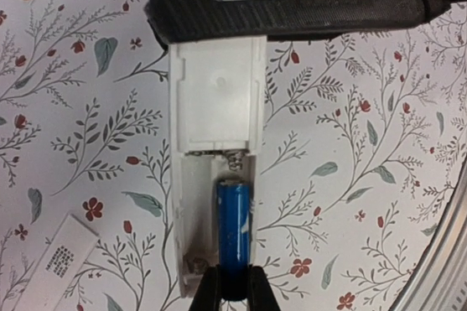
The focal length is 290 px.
The distance between the lens and the blue battery is 9.0 centimetres.
The span of the blue battery from edge to edge is 1.0 centimetres.
